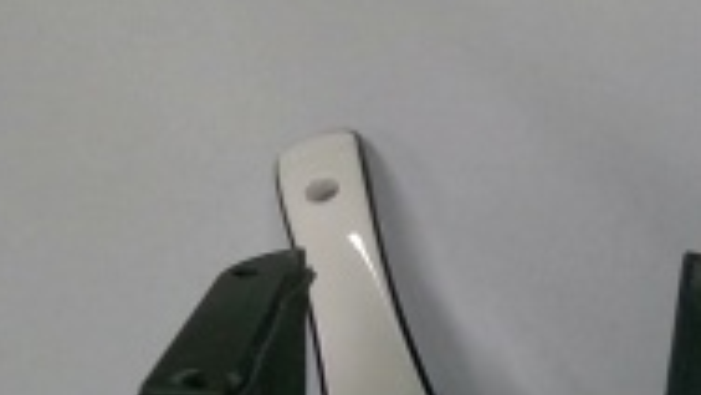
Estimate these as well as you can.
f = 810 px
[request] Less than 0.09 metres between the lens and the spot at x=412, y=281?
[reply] Nope
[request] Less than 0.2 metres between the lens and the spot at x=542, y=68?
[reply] Yep
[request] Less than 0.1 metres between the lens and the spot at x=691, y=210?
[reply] Nope
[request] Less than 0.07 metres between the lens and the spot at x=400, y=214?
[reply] Nope
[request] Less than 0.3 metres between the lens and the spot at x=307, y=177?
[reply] Yep
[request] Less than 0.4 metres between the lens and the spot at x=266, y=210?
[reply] Yep
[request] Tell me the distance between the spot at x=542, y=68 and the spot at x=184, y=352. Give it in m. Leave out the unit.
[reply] 0.107
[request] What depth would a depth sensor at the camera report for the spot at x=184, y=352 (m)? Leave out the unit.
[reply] 0.075
